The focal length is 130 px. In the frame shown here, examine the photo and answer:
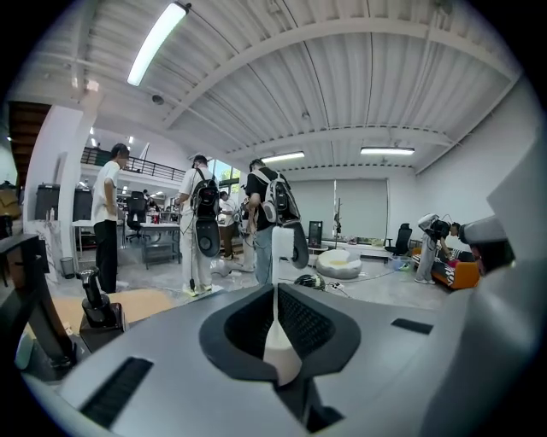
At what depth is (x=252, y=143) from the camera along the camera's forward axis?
9.751ft

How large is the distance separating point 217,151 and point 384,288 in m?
4.758

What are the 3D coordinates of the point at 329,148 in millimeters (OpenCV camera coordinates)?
(1418, -1794, 2871)

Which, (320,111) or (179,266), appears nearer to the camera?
(320,111)

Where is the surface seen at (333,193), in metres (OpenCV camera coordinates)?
(2.025, -0.858, 4.050)

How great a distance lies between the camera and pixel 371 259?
10.225ft

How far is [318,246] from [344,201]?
5.800 ft

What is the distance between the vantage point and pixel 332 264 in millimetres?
2355

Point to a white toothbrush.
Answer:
(275, 335)

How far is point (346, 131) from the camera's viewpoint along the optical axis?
202.2 cm

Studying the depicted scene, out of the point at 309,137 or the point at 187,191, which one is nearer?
the point at 187,191

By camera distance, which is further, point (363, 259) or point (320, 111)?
point (363, 259)

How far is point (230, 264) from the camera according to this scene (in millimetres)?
2562

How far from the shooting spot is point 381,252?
3.090 metres

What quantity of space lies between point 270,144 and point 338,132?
151.5cm

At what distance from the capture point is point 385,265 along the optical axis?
2583mm

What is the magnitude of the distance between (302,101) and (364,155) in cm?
240.4

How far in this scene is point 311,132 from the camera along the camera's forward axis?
2.345 metres
